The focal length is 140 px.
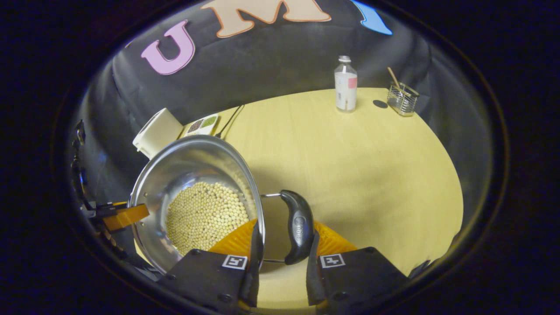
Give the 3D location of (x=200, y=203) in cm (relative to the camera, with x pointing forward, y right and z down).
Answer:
(21.0, -14.1, 8.6)

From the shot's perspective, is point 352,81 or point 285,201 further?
point 352,81

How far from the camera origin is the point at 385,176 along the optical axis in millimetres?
236

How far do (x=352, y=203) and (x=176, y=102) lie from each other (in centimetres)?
74.8

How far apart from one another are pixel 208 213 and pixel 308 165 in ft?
0.736

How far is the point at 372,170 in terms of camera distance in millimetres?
252

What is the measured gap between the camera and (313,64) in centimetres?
38.1

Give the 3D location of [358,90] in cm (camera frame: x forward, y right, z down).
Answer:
(44.0, 31.6, -32.5)

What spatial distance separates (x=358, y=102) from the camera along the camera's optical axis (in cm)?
39.3

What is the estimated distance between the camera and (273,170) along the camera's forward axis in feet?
1.025

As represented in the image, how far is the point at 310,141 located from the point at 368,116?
21.6cm

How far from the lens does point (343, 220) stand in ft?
0.699

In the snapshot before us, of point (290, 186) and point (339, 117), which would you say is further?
point (339, 117)

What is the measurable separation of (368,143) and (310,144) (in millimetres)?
147

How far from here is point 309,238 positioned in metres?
0.098

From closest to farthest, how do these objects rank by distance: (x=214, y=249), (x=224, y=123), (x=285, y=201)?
(x=214, y=249), (x=285, y=201), (x=224, y=123)

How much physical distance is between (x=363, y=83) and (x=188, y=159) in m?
0.665

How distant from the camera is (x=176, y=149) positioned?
0.194 metres

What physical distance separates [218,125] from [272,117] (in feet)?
0.715

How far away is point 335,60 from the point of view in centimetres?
35.2

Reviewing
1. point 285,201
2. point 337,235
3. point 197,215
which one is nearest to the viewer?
point 337,235

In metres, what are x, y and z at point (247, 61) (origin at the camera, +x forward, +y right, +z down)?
(0.363, -0.115, -0.392)

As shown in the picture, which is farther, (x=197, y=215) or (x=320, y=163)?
(x=320, y=163)
